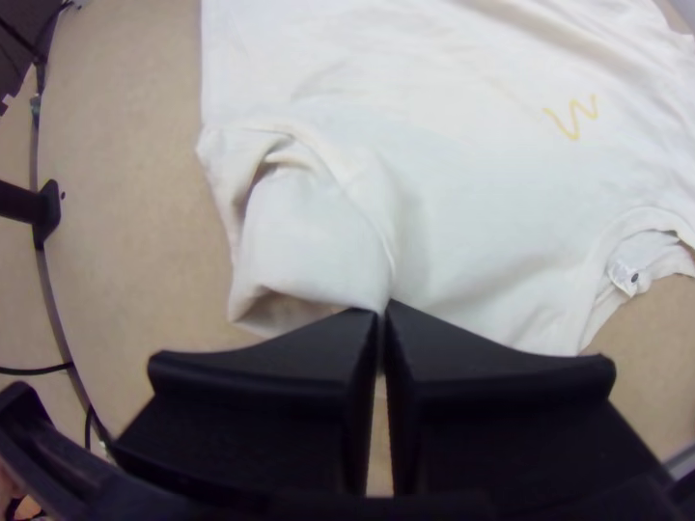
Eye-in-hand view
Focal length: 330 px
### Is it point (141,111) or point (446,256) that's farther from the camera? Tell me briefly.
The more distant is point (141,111).

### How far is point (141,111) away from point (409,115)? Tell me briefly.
approx 200 mm

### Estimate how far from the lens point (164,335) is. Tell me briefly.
Approximately 186 mm.

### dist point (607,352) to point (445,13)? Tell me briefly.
261 mm or so.

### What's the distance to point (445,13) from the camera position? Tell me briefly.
Maybe 179 mm.

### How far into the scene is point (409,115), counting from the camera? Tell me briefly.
174 mm, roughly.

